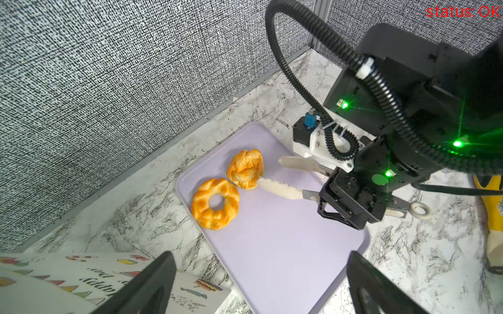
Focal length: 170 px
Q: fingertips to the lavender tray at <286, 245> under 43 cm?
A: Yes.
